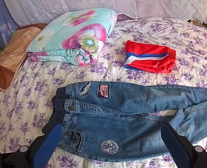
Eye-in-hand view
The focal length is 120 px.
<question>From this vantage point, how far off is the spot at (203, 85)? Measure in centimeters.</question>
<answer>39.1</answer>
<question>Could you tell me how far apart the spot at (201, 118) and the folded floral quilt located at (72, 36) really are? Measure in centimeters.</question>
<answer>61.3</answer>
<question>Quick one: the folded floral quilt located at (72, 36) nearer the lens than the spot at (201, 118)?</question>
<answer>No.</answer>
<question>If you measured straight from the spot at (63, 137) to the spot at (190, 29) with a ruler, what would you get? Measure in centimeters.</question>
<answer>79.9</answer>
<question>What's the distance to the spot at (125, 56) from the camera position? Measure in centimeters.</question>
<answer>54.2</answer>
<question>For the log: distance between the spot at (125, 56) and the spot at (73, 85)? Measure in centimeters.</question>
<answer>28.1</answer>
